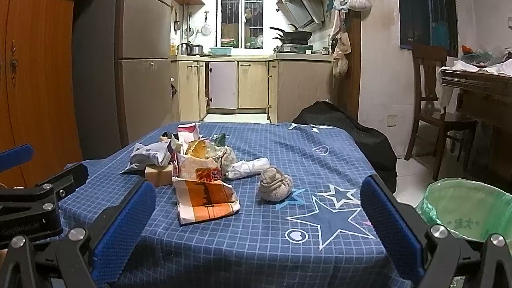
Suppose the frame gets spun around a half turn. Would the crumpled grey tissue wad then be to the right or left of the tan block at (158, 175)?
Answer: left
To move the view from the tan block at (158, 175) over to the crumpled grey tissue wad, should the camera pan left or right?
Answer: right
